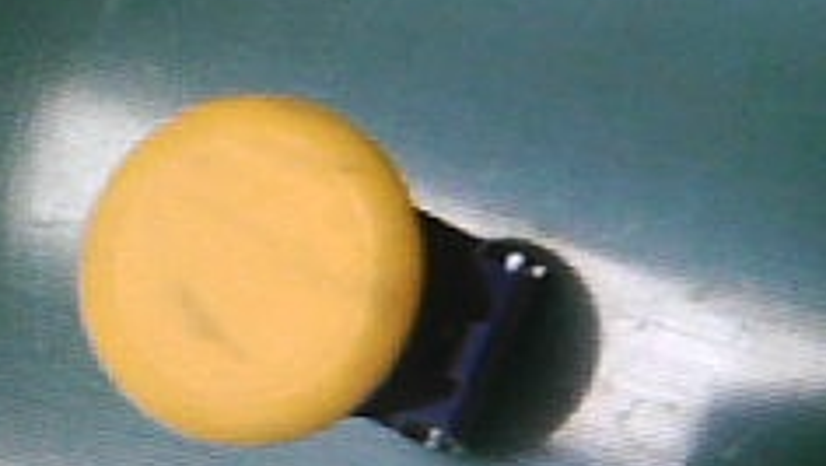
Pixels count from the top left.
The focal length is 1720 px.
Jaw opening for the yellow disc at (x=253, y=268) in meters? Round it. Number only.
0.04
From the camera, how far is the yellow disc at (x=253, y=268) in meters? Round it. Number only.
0.18
